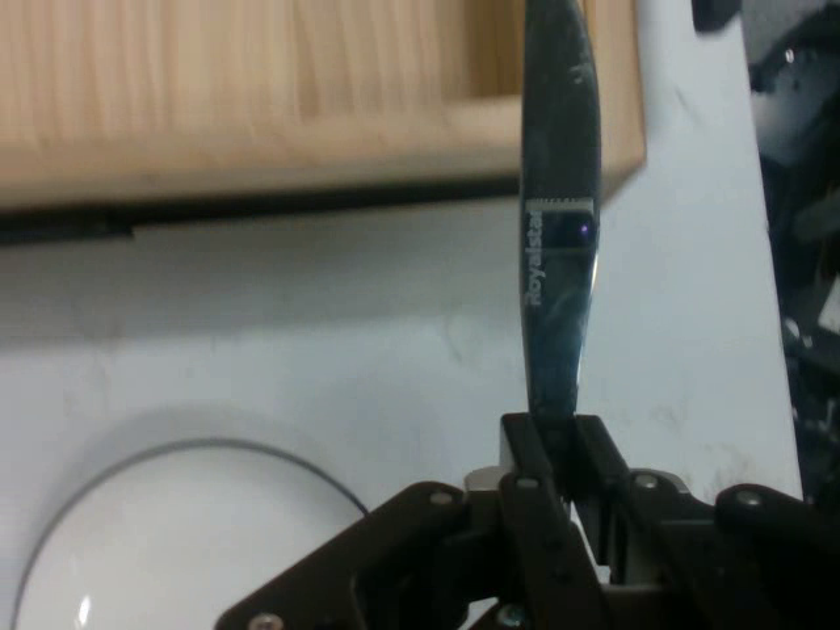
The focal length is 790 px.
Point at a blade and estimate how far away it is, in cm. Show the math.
Position in the image: (561, 117)
Edges: (521, 210), (597, 212)
Size in pixels = √((597 - 521)² + (212 - 210)²) = 76 px
Real size ≈ 1.6 cm
Distance = focal length · real size / size in pixels = 790 · 1.6 / 76 = 16.6 cm
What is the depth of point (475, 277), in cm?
36.8
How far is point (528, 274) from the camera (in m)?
0.17
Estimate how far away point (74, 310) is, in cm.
37.5
